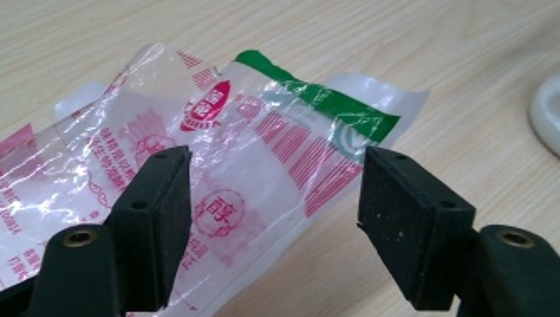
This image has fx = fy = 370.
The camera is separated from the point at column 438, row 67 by 25 cm.
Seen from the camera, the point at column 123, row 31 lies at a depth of 27 cm.
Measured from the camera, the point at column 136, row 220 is 7 cm away.
